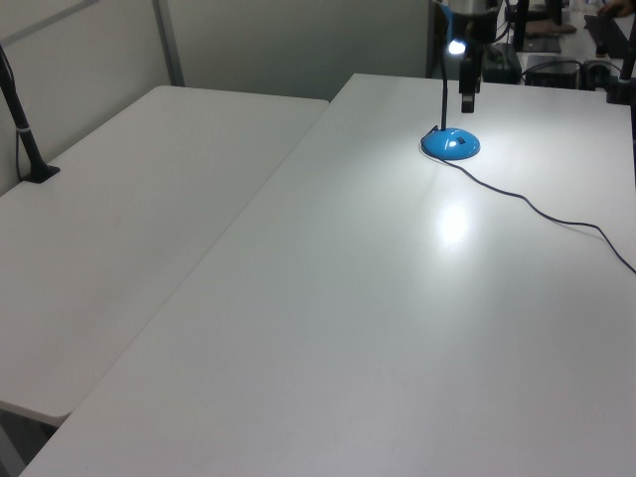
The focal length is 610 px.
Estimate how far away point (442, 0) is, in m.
1.031
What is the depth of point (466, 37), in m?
1.013
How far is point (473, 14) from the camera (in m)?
0.992
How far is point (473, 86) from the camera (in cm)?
102.3
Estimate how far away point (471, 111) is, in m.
1.076
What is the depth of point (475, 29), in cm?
100.0
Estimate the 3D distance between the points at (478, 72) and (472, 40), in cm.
5.8
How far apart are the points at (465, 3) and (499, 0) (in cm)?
5.6
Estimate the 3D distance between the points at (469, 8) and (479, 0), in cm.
1.9
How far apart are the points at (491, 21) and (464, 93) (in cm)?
12.2
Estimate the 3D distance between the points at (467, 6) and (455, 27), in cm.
4.9
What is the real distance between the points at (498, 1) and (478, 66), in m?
0.109
